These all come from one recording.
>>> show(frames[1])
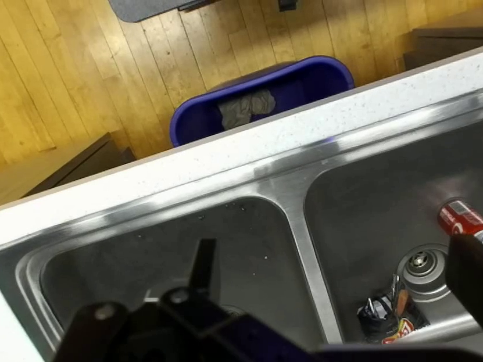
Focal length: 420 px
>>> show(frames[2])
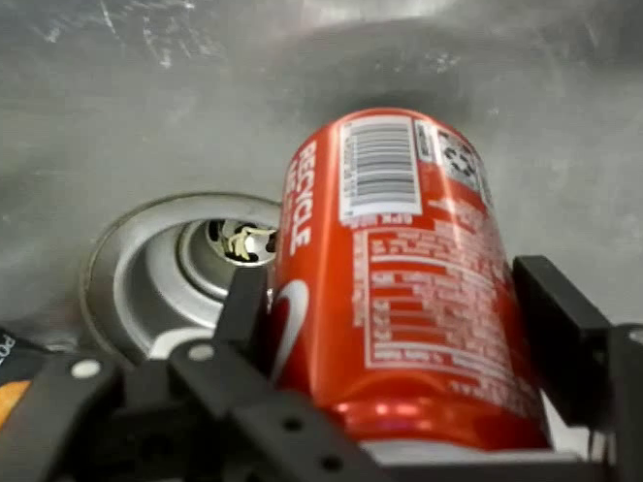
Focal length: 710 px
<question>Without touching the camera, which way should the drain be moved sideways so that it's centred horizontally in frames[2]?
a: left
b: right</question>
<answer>b</answer>
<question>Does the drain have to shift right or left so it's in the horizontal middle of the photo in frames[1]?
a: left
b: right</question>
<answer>a</answer>
